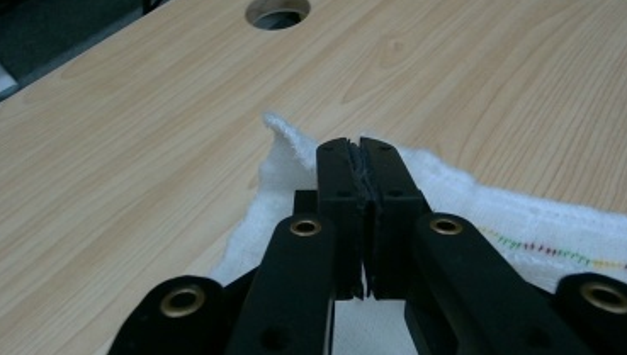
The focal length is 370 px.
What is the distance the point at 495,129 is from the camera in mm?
200

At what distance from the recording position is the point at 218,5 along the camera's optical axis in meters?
0.292

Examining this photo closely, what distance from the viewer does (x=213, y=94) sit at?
0.236 meters

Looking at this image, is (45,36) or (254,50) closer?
(254,50)

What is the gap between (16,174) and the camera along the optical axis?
0.215 meters

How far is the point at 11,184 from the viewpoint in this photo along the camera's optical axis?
21.1 cm

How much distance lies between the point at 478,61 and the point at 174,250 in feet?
0.687

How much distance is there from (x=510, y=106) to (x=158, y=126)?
20.7 cm

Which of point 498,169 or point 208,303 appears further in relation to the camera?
point 498,169

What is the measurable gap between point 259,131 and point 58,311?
0.129 metres

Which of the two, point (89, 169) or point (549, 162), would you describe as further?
point (89, 169)

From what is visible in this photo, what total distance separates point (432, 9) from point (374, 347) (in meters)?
0.234

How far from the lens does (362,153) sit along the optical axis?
110 millimetres

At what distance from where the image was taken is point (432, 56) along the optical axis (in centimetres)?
23.6

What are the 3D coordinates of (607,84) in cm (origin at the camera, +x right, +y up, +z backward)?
(17.4, 5.6, -21.1)

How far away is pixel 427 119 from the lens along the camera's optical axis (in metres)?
0.208

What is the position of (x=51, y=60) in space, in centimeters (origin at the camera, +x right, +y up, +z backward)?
(-95.2, 42.7, -137.6)

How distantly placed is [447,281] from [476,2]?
26.8cm

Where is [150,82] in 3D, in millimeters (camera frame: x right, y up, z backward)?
(-108, 63, -249)

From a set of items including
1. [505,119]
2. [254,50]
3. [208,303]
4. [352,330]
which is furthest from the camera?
[254,50]

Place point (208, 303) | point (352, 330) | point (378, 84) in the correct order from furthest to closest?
point (378, 84) → point (352, 330) → point (208, 303)

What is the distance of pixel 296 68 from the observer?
0.242 m

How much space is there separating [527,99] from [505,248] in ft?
0.331
